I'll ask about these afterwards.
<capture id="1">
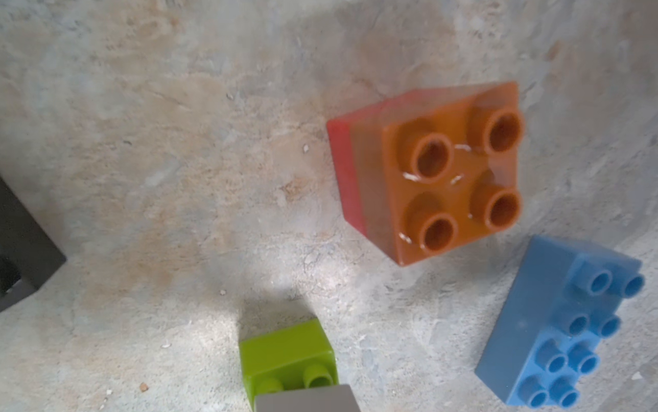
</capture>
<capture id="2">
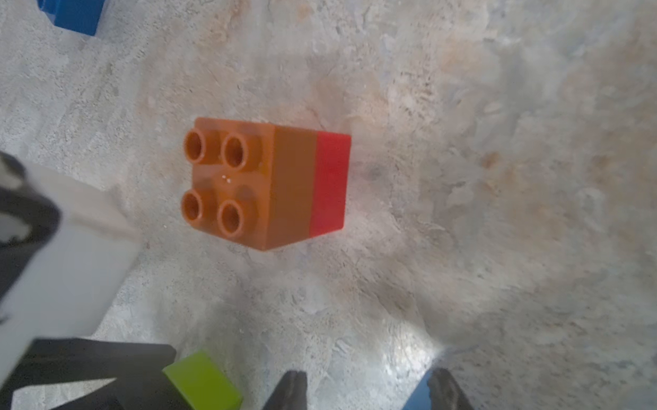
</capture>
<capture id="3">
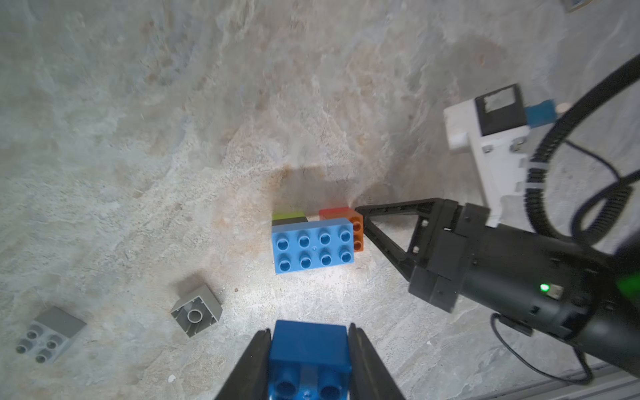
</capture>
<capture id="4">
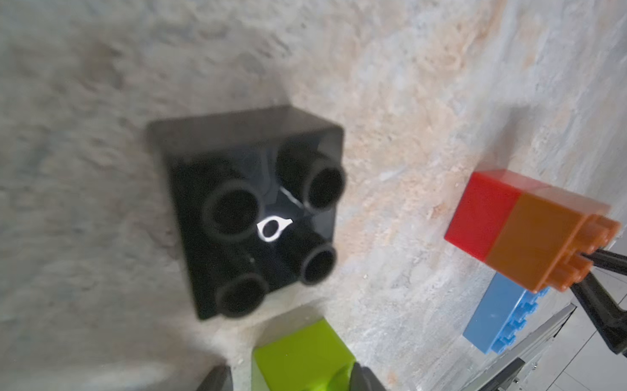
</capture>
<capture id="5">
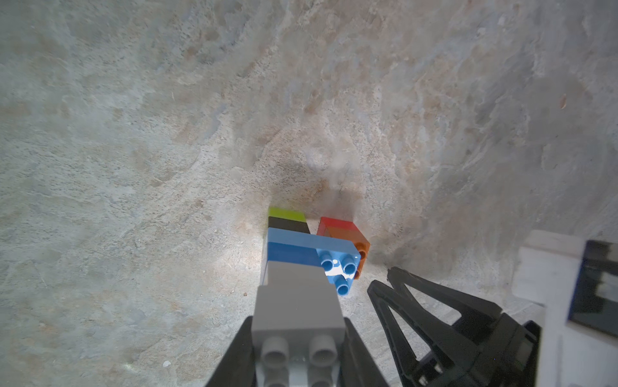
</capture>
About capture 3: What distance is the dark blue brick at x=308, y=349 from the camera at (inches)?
~3.1 inches.
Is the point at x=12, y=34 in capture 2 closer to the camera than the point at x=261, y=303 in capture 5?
No.
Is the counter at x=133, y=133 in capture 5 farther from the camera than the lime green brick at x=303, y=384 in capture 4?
Yes.
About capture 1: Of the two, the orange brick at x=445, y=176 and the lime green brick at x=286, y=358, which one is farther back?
The lime green brick.
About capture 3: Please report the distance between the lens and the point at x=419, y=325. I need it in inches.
~10.8 inches.
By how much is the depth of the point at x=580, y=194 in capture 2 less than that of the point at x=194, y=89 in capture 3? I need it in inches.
3.9 inches.
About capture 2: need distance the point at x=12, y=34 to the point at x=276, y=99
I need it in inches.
~10.8 inches.
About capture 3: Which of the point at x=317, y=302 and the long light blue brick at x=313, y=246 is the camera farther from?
The point at x=317, y=302.
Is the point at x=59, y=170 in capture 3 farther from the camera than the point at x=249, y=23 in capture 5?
Yes.
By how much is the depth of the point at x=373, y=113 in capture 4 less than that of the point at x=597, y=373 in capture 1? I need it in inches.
4.1 inches.
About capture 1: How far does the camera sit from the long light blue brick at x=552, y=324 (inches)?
~5.2 inches.
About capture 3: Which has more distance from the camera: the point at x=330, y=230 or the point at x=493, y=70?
The point at x=493, y=70.
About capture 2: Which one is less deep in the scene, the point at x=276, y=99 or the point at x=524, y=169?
The point at x=524, y=169.
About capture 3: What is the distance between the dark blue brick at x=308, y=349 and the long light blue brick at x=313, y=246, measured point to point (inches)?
~3.7 inches.
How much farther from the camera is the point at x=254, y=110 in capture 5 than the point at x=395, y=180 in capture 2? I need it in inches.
1.6 inches.
